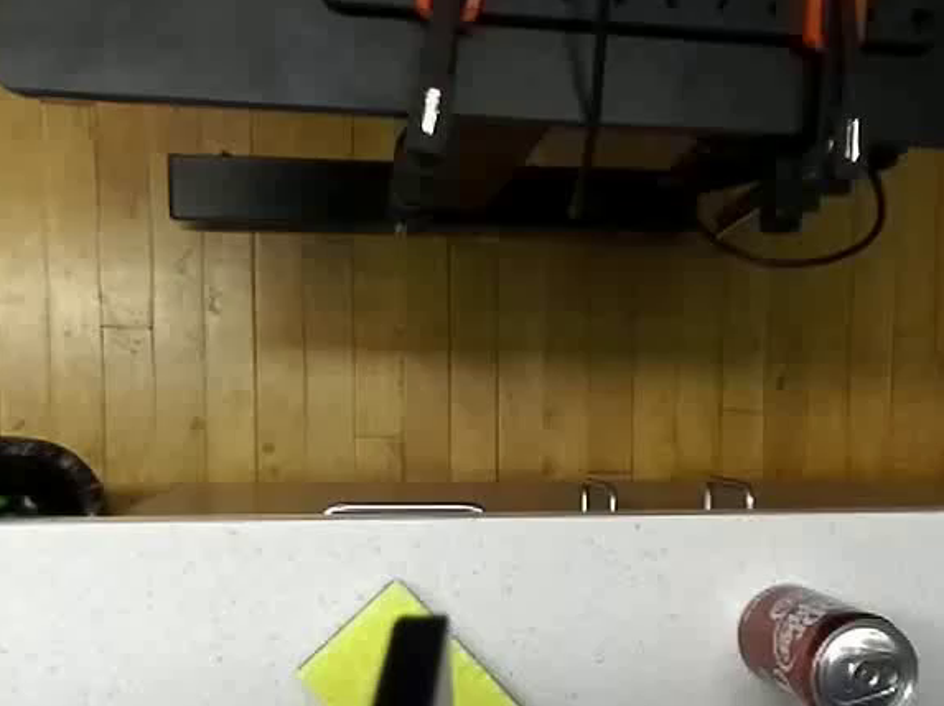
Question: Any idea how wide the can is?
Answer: 5.4 centimeters

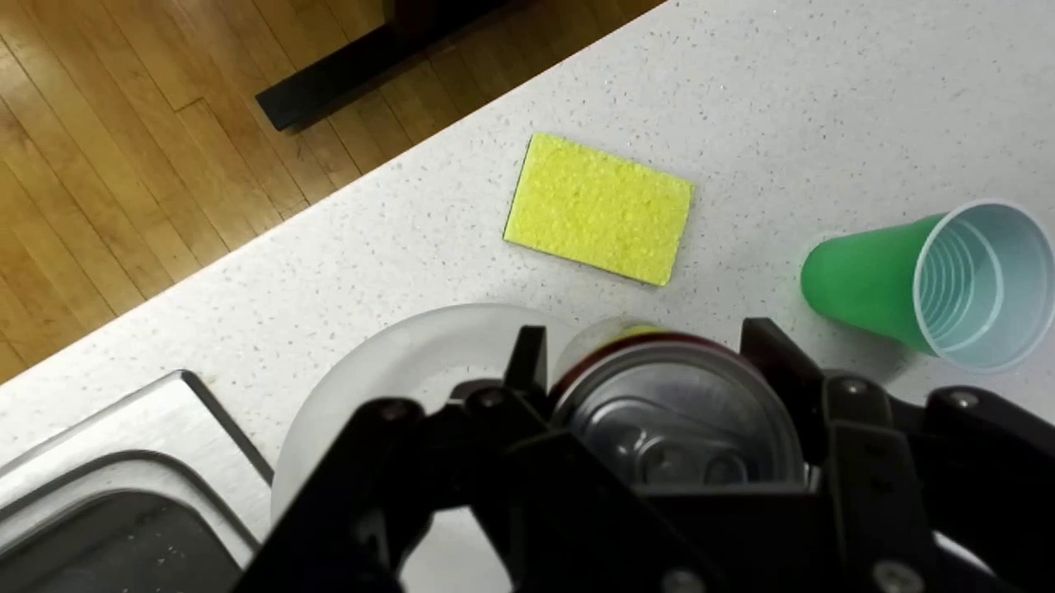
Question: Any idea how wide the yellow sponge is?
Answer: 6.9 centimeters

